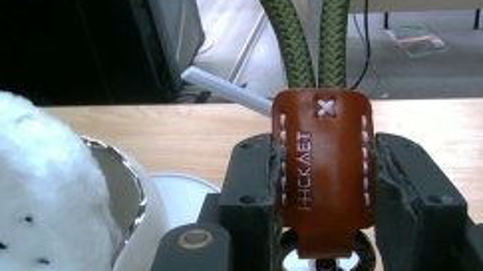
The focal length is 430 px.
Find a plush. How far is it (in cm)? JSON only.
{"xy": [10, 236], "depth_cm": 22.4}
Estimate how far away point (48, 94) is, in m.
1.409
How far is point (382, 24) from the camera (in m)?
2.146
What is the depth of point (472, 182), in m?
0.349
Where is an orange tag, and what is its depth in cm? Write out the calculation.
Position in the image: (322, 132)
Opposite edges: (321, 90), (328, 257)
Size in pixels = √((328 − 321)² + (257 − 90)²) = 167 px
Actual size ≈ 3.7 cm
Depth = focal length × actual size / size in pixels = 430 × 3.7 / 167 = 9.5 cm
